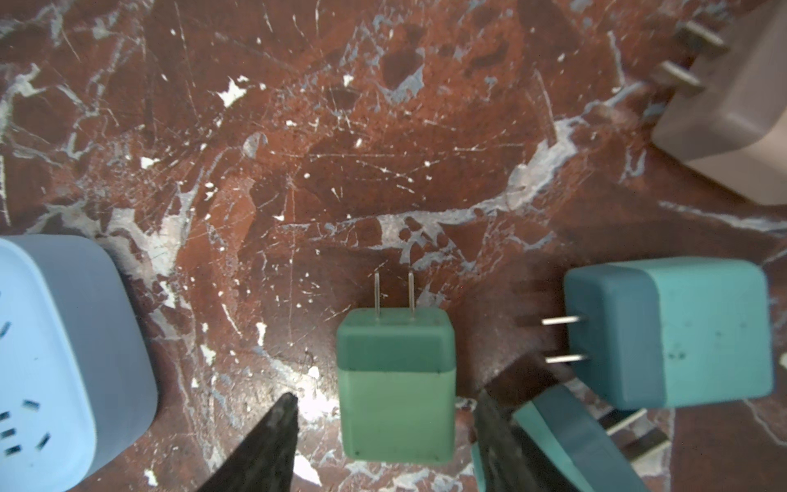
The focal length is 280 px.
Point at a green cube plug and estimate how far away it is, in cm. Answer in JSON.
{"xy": [396, 384], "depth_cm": 9.6}
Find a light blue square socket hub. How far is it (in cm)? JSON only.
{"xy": [64, 361], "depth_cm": 10.4}
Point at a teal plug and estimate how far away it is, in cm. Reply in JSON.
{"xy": [681, 333], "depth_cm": 8.3}
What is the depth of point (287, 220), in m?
0.122
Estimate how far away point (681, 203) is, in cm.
10.6
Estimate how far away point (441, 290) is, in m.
0.117
